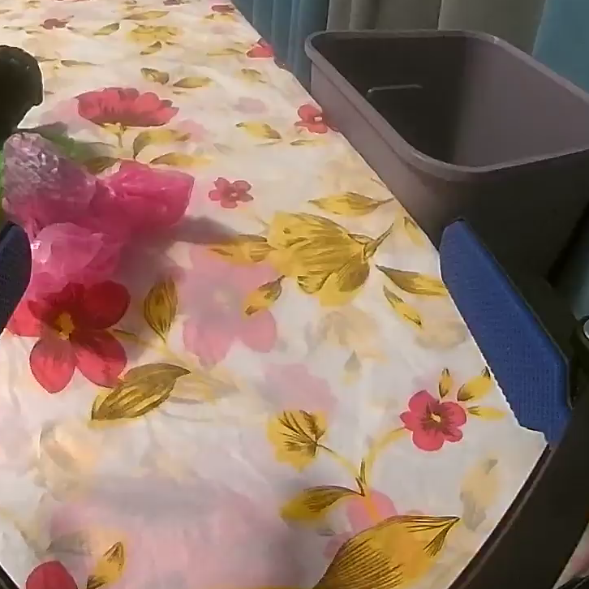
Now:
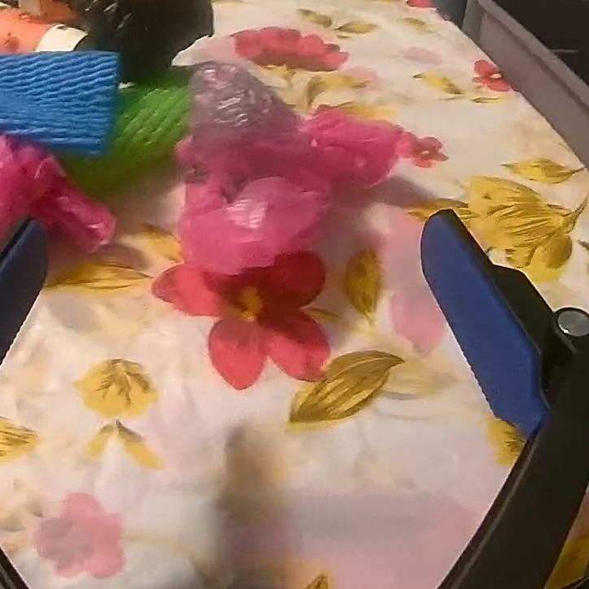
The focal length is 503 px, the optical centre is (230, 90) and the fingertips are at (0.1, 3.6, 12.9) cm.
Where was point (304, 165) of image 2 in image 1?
[100, 213]
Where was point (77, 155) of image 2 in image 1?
out of view
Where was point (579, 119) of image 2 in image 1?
[386, 155]
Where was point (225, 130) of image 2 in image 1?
[25, 186]
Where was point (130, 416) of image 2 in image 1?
out of view
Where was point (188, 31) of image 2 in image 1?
[23, 101]
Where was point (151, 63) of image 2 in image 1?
out of view
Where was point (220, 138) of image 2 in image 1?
[22, 193]
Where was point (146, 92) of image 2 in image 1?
out of view
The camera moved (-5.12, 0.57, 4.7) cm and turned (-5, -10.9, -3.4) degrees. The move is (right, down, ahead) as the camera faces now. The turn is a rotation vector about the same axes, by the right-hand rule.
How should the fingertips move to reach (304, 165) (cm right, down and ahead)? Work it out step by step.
Same point in image 1: (100, 213)
Lens distortion: too large to triangulate
Depth by eye ≈ 18.9 cm
Right of the camera = (x − centre x) × depth ÷ focal length = (304 − 230) × 18.9 ÷ 503 = 2.8 cm
Down from the camera = (y − centre y) × depth ÷ focal length = (165 − 90) × 18.9 ÷ 503 = 2.8 cm
Offset = (right, down, depth) − fingertips = (2.8, 2.8, 18.9) − (0.1, 3.6, 12.9) = (2.7, -0.8, 6.0) cm
Between the fingers? no
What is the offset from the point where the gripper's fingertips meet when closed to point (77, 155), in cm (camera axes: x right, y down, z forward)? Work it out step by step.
Same point in image 1: out of view, so can't triangulate
Depth by eye ≈ 20.8 cm
Right of the camera ≈ -6.6 cm
Down from the camera ≈ 2.8 cm
Offset = (right, down, depth) − fingertips = (-6.6, 2.8, 20.8) − (0.1, 3.6, 12.9) = (-6.7, -0.8, 7.9) cm
Between the fingers? no
